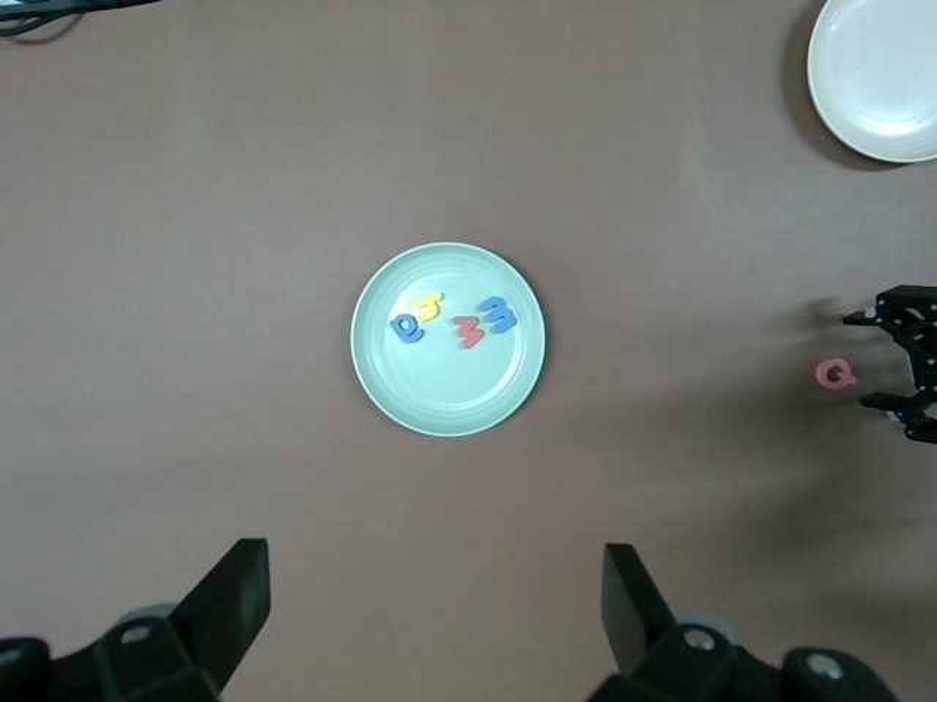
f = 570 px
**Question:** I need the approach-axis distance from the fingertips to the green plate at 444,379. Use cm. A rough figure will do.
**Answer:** 44

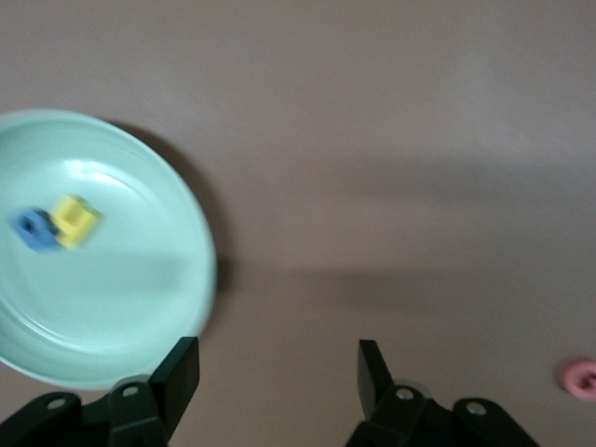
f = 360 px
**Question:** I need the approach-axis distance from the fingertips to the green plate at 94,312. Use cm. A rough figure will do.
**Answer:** 11

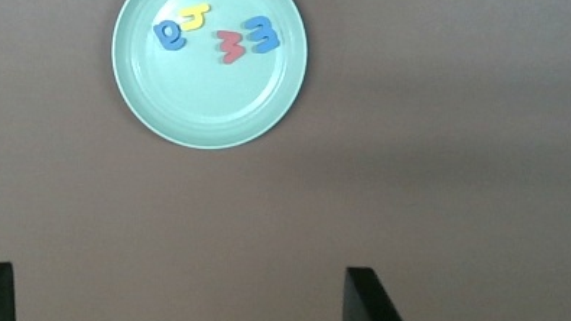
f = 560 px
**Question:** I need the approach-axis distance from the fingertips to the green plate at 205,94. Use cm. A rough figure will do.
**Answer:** 43

